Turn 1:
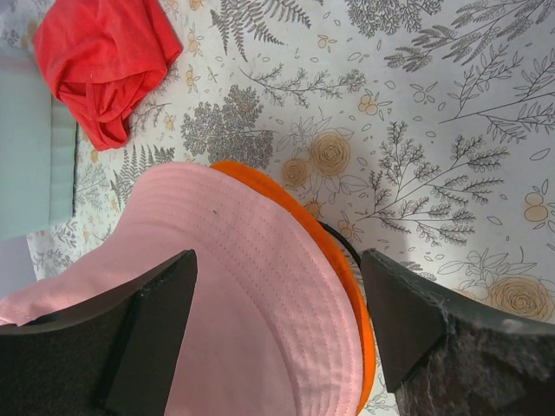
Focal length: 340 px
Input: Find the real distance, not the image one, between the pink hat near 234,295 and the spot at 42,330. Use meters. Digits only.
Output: 0.119
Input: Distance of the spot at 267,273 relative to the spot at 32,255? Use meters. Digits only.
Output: 0.748
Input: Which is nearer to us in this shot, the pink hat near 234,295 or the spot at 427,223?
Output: pink hat near 234,295
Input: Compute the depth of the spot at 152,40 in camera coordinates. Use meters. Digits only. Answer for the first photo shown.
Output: 0.366
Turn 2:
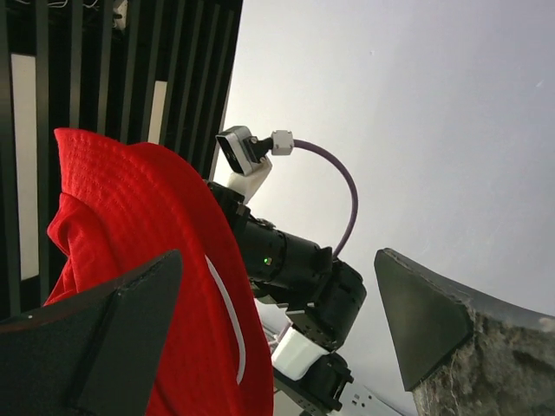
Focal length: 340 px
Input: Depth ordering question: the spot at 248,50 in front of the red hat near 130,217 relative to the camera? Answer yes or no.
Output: no
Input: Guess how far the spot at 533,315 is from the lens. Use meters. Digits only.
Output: 0.077
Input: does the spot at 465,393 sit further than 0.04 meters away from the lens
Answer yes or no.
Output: yes
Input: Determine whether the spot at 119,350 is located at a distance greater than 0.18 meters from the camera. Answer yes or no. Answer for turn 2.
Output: no
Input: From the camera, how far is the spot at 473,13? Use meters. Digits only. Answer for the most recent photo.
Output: 0.610
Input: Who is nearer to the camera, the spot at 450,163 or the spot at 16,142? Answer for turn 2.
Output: spot at 450,163
